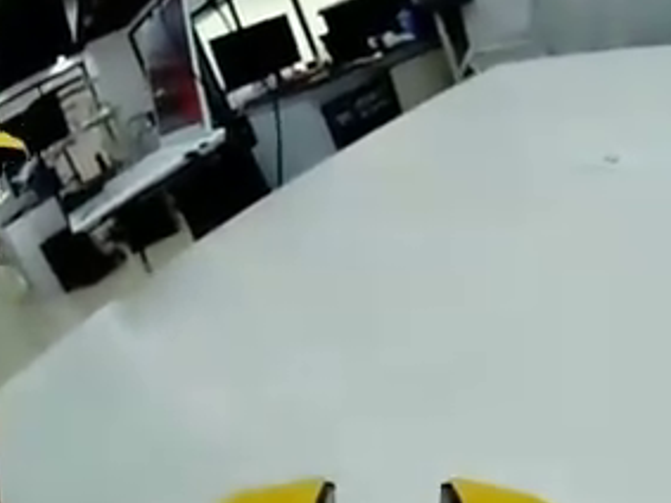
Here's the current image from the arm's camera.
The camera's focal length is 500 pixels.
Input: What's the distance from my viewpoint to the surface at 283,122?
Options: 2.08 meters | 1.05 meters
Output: 2.08 meters
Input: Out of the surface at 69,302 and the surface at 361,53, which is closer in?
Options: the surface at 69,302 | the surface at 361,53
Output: the surface at 361,53
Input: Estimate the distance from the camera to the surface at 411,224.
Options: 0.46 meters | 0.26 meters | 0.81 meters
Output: 0.46 meters
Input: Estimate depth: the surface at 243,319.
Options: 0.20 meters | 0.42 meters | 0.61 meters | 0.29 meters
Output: 0.42 meters
